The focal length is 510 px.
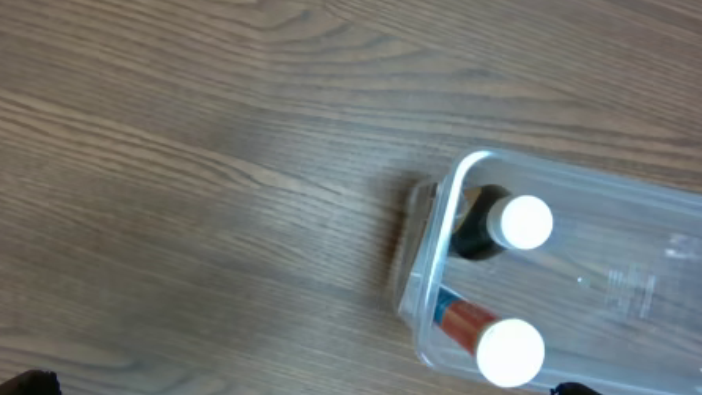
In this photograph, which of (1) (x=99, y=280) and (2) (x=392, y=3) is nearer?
(1) (x=99, y=280)

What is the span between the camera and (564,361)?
0.411 metres

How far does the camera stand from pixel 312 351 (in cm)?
37.3

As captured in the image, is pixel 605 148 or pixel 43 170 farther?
pixel 605 148

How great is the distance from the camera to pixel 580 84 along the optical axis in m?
0.420

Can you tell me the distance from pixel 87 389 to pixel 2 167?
16.7 cm

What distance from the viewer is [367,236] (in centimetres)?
38.3

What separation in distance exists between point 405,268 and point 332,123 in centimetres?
12.0

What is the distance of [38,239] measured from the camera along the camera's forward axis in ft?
1.106

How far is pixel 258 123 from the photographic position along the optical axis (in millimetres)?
370

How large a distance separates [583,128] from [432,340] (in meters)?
0.226

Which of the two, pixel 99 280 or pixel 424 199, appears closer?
pixel 99 280

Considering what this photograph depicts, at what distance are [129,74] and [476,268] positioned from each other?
11.50 inches

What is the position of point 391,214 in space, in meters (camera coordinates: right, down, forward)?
(0.029, 0.013, 0.387)

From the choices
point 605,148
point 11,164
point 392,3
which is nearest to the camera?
point 11,164

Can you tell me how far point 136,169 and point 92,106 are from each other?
0.176 feet

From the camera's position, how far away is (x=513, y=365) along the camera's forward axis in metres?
0.255

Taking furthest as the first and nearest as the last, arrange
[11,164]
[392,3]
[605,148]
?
[605,148]
[392,3]
[11,164]

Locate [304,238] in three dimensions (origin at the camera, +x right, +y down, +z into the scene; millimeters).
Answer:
(-35, 30, 374)

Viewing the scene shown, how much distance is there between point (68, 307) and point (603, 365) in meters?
0.410

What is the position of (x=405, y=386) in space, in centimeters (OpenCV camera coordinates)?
(4.0, 14.3, 38.6)

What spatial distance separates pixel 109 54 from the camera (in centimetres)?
35.1

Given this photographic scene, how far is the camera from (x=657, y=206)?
0.430 meters
